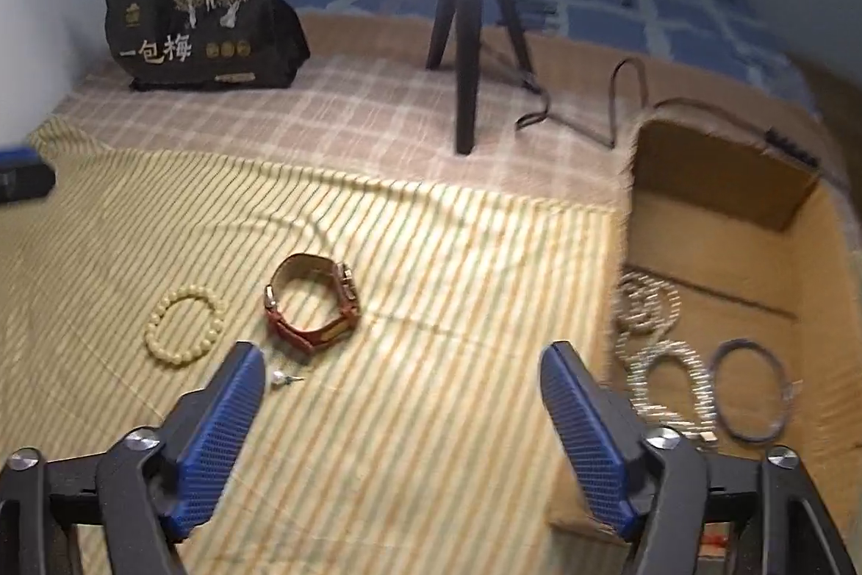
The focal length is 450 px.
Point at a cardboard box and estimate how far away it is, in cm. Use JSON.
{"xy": [724, 219], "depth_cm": 28.2}
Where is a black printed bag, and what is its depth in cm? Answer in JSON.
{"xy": [206, 20], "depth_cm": 39.6}
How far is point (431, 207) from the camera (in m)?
0.31
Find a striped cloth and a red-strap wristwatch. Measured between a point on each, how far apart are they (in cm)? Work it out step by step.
Striped cloth: at (377, 548), depth ≈ 18.6 cm
Red-strap wristwatch: at (300, 265), depth ≈ 28.6 cm
Offset across the image ≈ 14.6 cm
Depth offset = 28.6 - 18.6 = 10.0 cm
Distance = √(offset across the image² + depth offset²) = √(14.6² + 10.0²) = 17.7 cm
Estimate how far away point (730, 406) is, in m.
0.20
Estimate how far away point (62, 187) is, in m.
0.37
